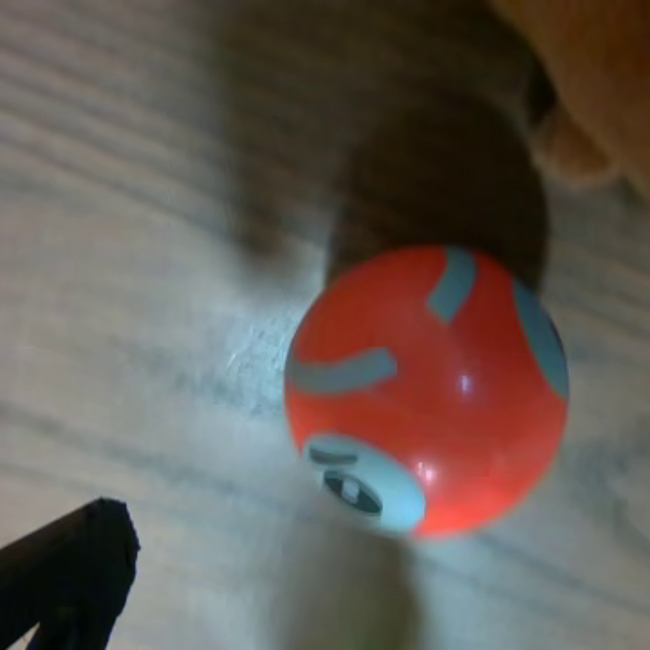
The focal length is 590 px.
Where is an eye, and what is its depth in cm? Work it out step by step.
Position in the image: (363, 477)
Endpoints: (313, 438), (420, 521)
Size in the image = sqrt((420 - 313)^2 + (521 - 438)^2) = 135 px
Real size: about 2.5 cm
Distance from the camera = focal length * real size / size in the image = 590 * 2.5 / 135 = 10.9 cm
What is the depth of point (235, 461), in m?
0.170
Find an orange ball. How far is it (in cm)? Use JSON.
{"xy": [427, 380], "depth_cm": 9.8}
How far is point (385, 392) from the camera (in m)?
0.098
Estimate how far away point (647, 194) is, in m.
0.092
